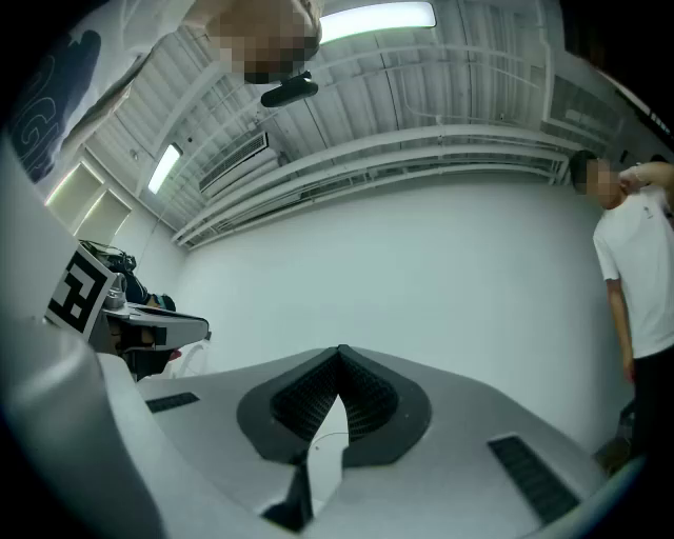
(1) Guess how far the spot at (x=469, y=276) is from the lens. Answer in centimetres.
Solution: 80.9 centimetres.
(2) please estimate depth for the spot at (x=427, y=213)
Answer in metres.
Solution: 1.143 metres.
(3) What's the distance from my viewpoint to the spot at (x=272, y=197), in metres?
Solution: 1.536 metres.
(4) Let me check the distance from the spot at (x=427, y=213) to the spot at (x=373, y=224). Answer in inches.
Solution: 17.6 inches.
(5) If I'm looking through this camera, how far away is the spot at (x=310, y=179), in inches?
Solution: 53.2 inches.
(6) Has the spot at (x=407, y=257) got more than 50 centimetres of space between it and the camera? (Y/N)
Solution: Y.
